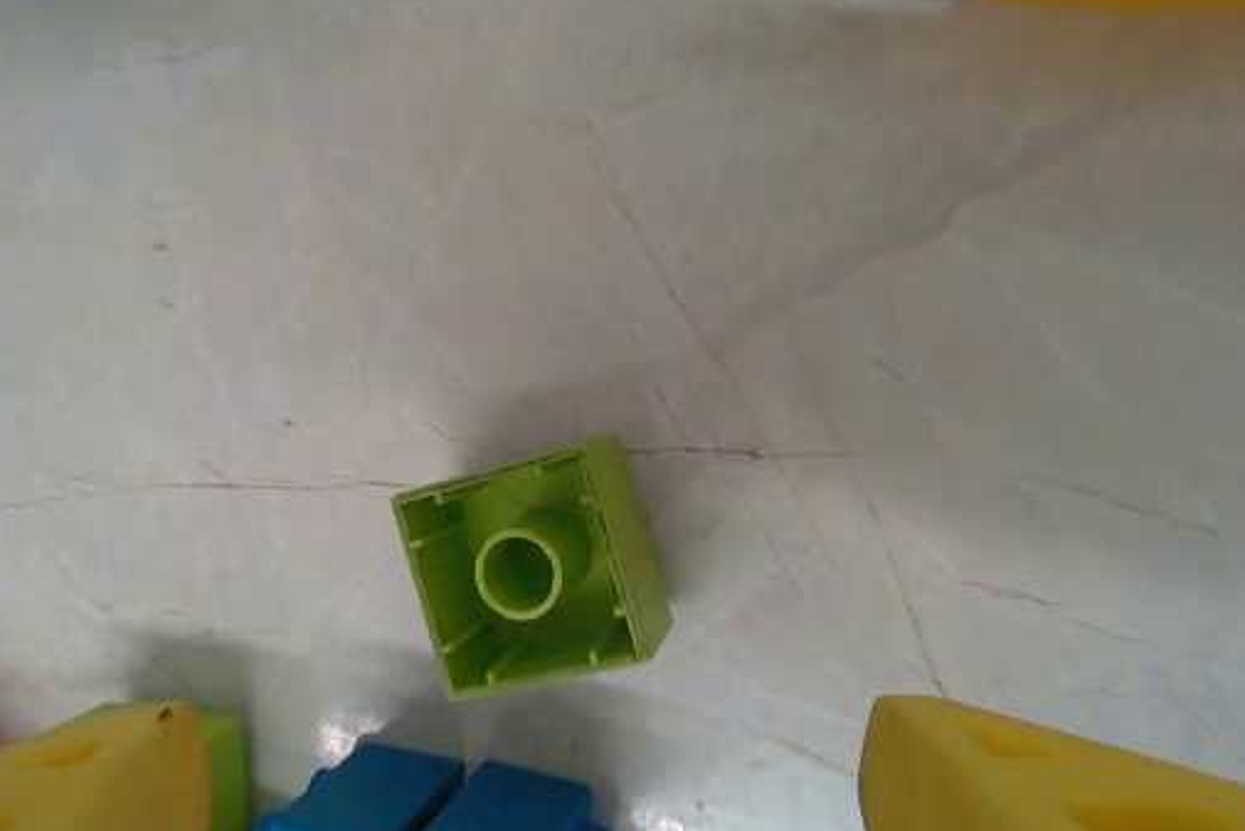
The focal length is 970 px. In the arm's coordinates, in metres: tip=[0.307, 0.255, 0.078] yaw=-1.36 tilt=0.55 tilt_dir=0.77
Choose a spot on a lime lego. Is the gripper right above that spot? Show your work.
Lime lego: at (533, 568)
Where the gripper would land: (627, 635)
Gap right in the image ≈ -0.017 m
Gap up in the image ≈ 0.007 m
Image right, in the arm's axes = (cos(yaw), sin(yaw)) = (cos(-1.36), sin(-1.36)) = (0.209, -0.978)
Image up, in the arm's axes = (-sin(yaw), cos(yaw)) = (0.978, 0.209)
Move = gap right × image right + gap up × image up = -0.017 × (0.209, -0.978) + 0.007 × (0.978, 0.209) = (0.003, 0.018) m
Goal = tip + move = (0.307, 0.255) + (0.003, 0.018) = (0.310, 0.273) m
Distance to move = √(0.003² + 0.018²) = 0.018 m
Lined up (within 0.02 m)? 0.018 < 0.02, so yes
